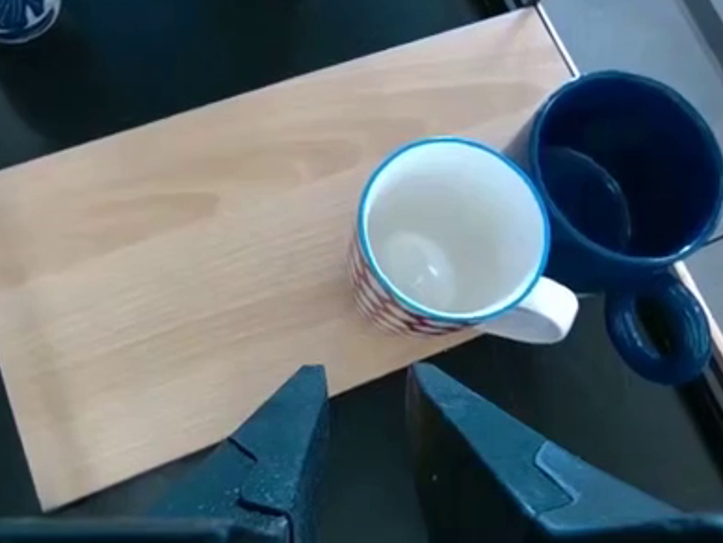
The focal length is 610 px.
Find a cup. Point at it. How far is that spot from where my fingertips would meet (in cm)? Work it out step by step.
Where the fingertips would meet: at (381, 402), depth ≈ 10.9 cm
Cup: at (616, 149), depth ≈ 35.8 cm
Forward = object depth − fingertip depth = 35.8 − 10.9 = 24.9 cm
Right of the fingertips ≈ 16.4 cm
Down from the fingertips ≈ -10.8 cm
Distance = √(forward² + right² + down²) = √(24.9² + 16.4² + (-10.8)²) = 31.7 cm
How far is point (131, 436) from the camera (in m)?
0.332
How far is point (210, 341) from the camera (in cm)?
34.7
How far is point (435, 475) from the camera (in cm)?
8.7
